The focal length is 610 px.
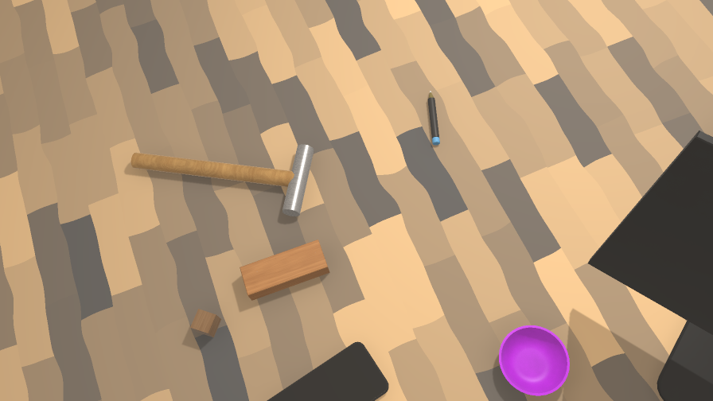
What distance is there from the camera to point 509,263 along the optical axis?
86.7 cm

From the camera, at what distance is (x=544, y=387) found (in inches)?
30.78

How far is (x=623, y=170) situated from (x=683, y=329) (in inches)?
9.57

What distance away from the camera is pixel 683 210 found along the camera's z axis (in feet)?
1.89

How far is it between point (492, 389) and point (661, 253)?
0.28m

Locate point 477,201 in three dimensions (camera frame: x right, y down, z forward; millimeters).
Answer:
(181, 2, 910)

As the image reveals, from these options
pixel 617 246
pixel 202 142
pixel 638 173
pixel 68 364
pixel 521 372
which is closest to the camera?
pixel 617 246

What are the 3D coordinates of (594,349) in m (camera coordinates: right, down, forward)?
(0.315, 0.198, 0.811)

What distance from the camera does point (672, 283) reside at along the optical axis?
695 millimetres

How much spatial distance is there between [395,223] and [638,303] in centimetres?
35.1

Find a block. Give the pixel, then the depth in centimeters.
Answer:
(284, 270), 85.7 centimeters

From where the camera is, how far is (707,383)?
77.4 cm

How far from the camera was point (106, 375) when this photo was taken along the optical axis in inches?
33.19

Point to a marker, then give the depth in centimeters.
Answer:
(433,120), 96.0 centimeters

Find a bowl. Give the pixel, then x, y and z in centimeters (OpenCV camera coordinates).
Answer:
(534, 360), at (23.5, 21.1, 80.6)

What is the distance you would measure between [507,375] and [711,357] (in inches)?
10.43

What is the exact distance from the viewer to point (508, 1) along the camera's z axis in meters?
1.06

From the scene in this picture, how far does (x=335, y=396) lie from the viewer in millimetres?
802

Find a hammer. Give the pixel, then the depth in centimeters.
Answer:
(239,173), 93.1 centimeters

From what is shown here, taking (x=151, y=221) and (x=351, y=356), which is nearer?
(x=351, y=356)

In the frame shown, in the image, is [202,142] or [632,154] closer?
[632,154]
